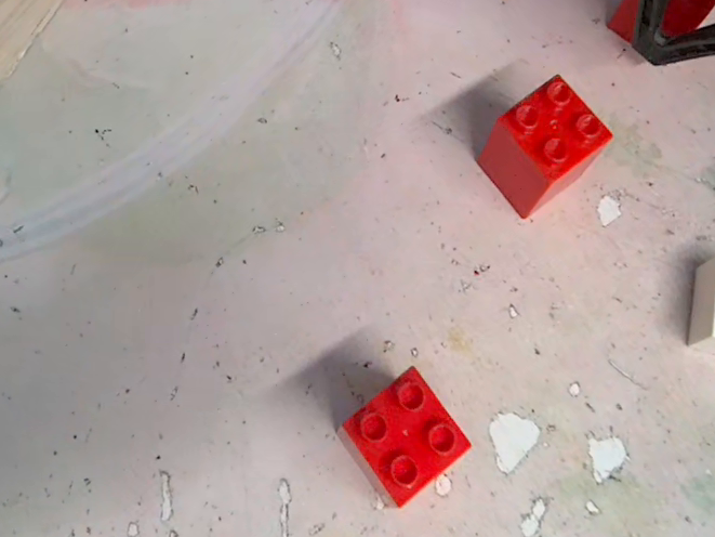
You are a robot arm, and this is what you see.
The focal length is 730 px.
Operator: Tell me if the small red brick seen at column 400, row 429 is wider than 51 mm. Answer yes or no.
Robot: No.
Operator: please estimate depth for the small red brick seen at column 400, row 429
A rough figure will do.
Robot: Roughly 24 cm.
